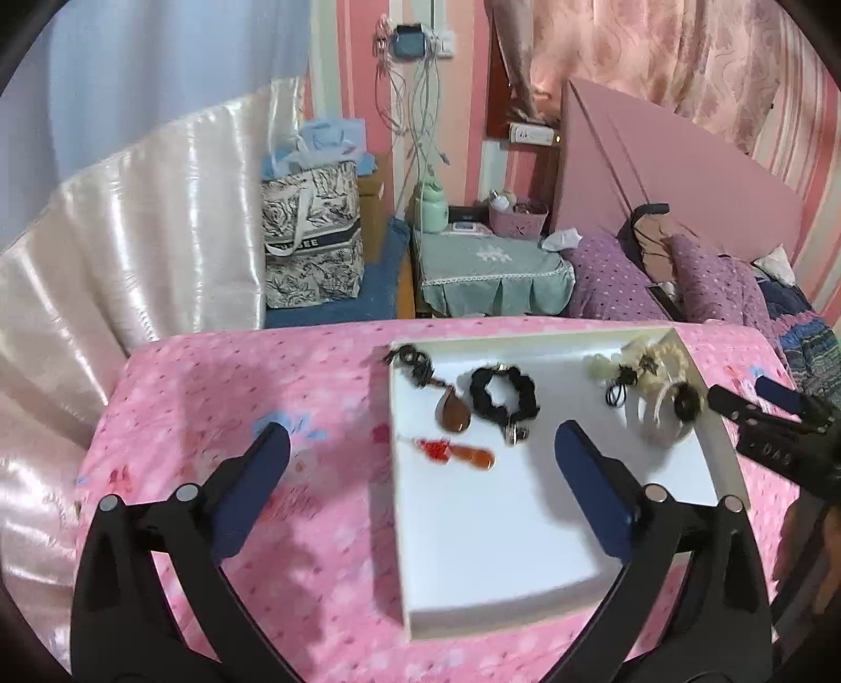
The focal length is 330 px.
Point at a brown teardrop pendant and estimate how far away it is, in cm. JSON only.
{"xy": [453, 414], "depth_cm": 26.4}
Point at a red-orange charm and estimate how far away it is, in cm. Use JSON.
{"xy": [457, 453], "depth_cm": 24.4}
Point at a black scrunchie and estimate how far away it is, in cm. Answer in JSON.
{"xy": [504, 394], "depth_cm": 28.3}
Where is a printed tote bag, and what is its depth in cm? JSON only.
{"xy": [312, 236], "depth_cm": 64.6}
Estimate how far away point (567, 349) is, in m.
0.308
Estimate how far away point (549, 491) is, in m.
0.224
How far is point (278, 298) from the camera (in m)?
0.744
